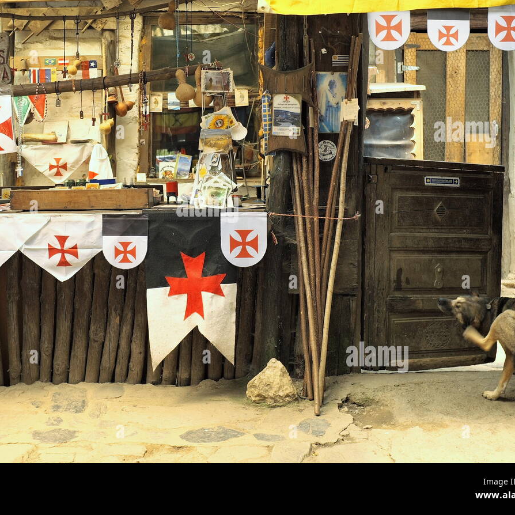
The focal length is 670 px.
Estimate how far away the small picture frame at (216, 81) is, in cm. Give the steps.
Edge pixels: (201, 82), (234, 82)
Physical size ≈ 28.0 cm
Apparent size = 234 − 201 = 33 px
Depth = focal length × physical size ÷ apparent size = 670 × 28.0 ÷ 33 = 568.5 cm
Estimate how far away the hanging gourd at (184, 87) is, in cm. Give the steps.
Edge pixels: (176, 70), (193, 99)
Physical size ≈ 32.0 cm
Apparent size = √((193 − 176)² + (99 − 70)²) = 34 px
Depth = focal length × physical size ÷ apparent size = 670 × 32.0 ÷ 34 = 630.6 cm
